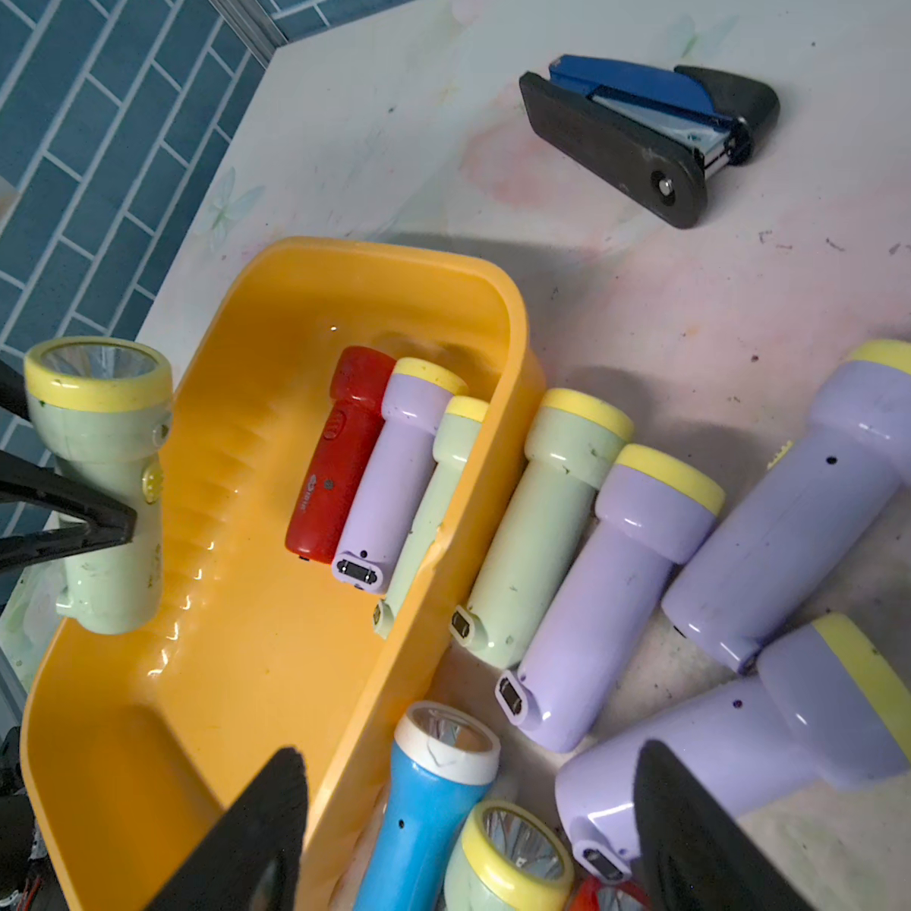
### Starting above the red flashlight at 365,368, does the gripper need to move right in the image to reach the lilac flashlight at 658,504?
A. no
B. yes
B

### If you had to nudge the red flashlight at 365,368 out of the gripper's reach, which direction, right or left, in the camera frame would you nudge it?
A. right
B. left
B

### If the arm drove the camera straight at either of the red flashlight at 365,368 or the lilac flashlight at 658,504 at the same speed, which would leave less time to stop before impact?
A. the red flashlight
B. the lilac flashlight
B

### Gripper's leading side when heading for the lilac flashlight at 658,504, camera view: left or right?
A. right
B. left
A

